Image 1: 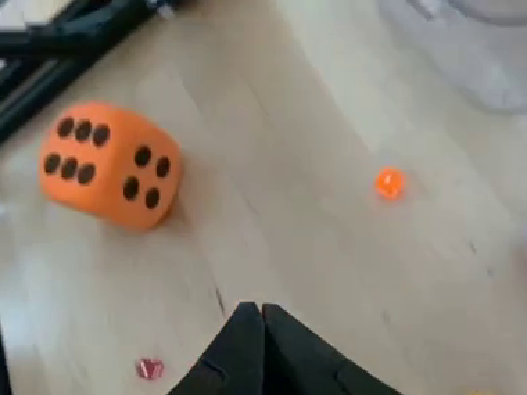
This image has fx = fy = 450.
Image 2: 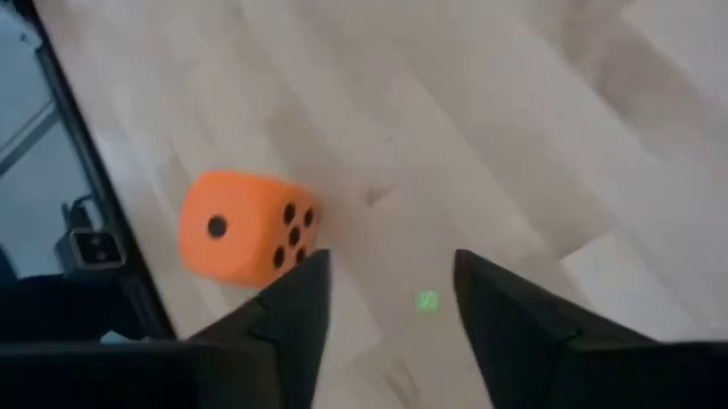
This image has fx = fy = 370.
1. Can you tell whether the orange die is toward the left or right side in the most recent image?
left
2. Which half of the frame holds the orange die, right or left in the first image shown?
left
